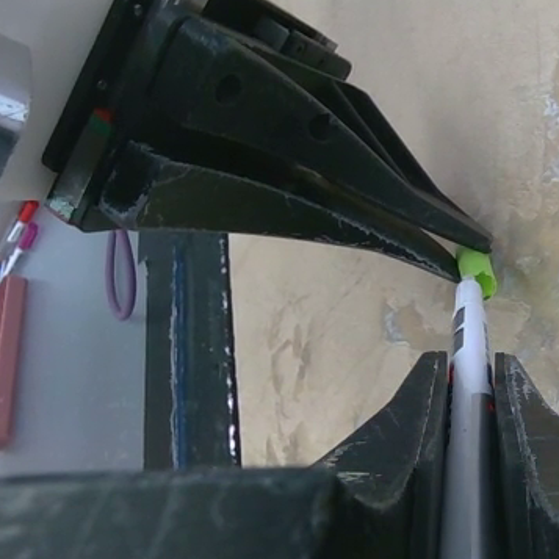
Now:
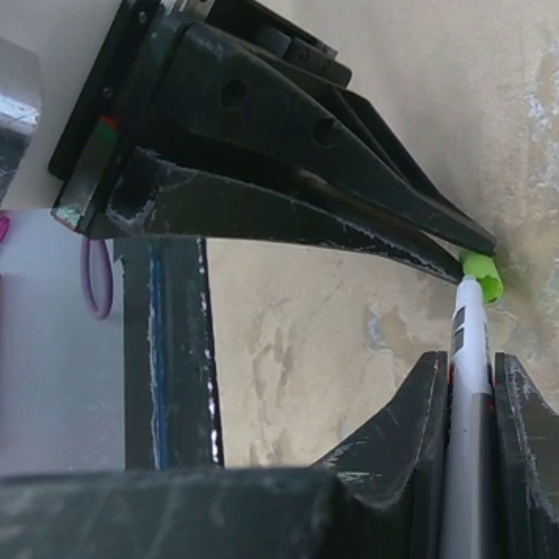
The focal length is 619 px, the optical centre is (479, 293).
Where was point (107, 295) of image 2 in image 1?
[130, 296]
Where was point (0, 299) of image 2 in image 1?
[26, 303]
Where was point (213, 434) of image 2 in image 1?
[231, 428]
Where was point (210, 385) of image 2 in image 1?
[229, 381]
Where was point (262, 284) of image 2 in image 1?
[282, 282]
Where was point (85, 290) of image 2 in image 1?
[109, 292]
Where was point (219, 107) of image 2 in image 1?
moved
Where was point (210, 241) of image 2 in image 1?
[233, 243]
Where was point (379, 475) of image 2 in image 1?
on the gripper
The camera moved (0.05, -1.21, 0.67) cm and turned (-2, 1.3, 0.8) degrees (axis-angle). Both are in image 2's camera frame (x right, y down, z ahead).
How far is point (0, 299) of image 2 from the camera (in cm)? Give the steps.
In image 1: (26, 303)
Lens distortion: too large to triangulate
Depth: about 69.8 cm
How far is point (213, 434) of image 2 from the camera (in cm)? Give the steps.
In image 1: (231, 428)
Lens distortion: small
Without the rotation = (231, 428) rotated by (2, -1.3, -0.8) degrees = (218, 410)
Shift in y = 410 - 434 = -24 px
Pixels from centre = 410 - 293 = 117 px
Depth = (focal length * move down - pixels from centre * move ahead) / shift = (619 * (-1.21) - 117 * 0.67) / (-24) = (-748.99 - 78.39) / (-24) = -827.38 / (-24) = 34.5 cm
